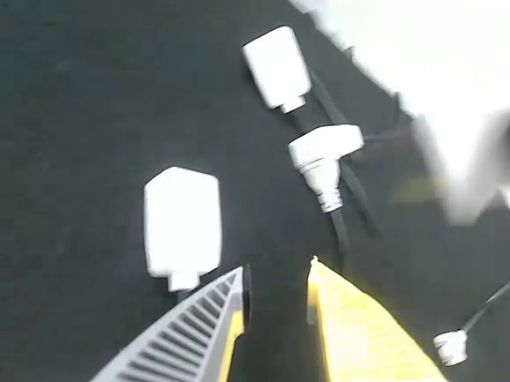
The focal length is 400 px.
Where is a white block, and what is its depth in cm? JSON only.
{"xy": [182, 219], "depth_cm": 18.5}
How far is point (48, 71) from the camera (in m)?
0.190
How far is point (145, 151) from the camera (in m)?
0.209
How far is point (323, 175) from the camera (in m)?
0.287
